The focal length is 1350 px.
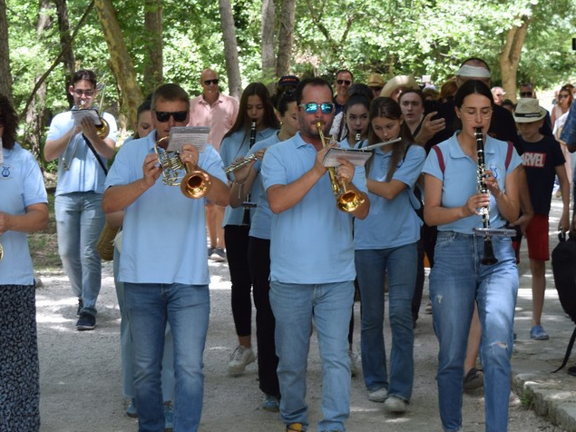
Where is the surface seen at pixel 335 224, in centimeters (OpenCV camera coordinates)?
(24, 4, 678)

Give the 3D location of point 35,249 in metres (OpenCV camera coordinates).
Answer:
(-3.06, 0.40, 16.37)

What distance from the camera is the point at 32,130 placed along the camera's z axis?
24.0 m

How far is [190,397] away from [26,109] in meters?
17.3

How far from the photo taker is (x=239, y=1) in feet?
108

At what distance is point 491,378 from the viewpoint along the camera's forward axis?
6643mm

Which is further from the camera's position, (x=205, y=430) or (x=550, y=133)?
(x=550, y=133)

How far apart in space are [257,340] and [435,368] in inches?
58.7

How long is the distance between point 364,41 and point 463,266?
1000 inches

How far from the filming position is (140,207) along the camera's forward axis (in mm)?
6622

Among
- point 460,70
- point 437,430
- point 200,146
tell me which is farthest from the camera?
point 460,70

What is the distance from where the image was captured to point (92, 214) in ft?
34.9

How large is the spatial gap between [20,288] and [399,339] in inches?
93.3

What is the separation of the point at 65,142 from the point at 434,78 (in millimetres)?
25079

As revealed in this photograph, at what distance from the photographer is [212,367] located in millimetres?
9452

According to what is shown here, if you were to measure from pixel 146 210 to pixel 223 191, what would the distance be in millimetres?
388

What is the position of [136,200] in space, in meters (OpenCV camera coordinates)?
(-0.74, -0.08, 6.57)

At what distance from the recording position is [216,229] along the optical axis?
539 inches

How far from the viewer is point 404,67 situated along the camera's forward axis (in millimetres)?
32722

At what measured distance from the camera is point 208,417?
26.2ft

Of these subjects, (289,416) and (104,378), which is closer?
(289,416)

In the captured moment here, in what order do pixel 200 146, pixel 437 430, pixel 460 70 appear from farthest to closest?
pixel 460 70 → pixel 437 430 → pixel 200 146

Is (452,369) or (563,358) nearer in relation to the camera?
(452,369)
